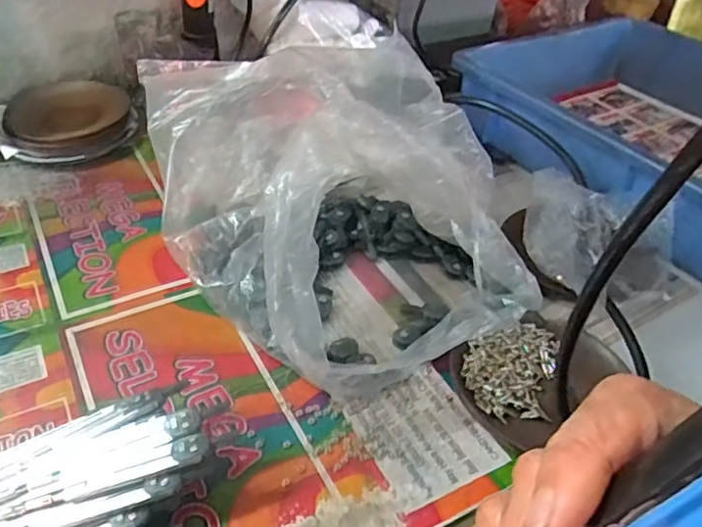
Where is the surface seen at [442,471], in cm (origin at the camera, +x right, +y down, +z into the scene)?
(5.1, 11.7, 34.3)

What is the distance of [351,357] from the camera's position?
1.282 feet

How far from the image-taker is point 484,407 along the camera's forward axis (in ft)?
1.195

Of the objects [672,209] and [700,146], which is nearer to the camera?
[700,146]

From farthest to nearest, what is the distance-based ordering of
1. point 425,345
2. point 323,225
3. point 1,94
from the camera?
1. point 1,94
2. point 323,225
3. point 425,345

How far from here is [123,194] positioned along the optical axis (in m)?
0.521

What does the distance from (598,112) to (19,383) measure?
0.665 metres

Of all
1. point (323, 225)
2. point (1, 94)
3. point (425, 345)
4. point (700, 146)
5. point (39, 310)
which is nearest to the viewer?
point (700, 146)

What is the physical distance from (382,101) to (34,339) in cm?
33.5

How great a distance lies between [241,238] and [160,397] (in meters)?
0.141

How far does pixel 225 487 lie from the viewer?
12.73 inches

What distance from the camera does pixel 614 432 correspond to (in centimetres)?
15.2

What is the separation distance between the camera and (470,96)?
629 millimetres

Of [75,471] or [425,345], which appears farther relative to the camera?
[425,345]

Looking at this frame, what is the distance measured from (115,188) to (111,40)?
19.2cm

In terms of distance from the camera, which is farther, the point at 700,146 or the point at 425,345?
the point at 425,345

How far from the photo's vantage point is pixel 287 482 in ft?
1.079

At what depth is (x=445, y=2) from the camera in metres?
0.784

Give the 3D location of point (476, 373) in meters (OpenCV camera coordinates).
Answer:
(0.078, 0.069, 0.383)

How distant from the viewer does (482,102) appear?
613 mm

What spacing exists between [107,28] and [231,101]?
25.0 centimetres

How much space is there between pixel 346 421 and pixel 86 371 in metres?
0.168

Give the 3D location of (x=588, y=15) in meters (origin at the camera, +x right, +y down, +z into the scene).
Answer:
(0.298, -0.313, 0.782)
